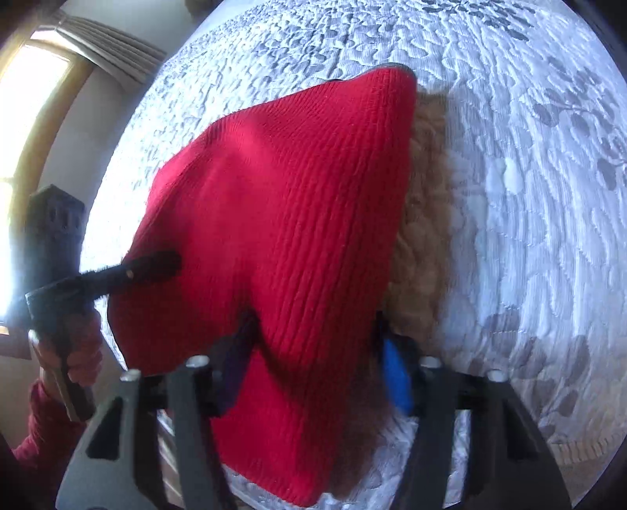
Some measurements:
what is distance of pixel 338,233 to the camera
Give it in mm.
95 mm.
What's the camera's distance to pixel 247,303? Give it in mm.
117 mm.
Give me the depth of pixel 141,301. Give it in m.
0.13 m.
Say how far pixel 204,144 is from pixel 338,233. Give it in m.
0.16 m.
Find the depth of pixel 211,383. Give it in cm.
7 cm.
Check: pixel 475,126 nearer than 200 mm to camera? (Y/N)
Y.
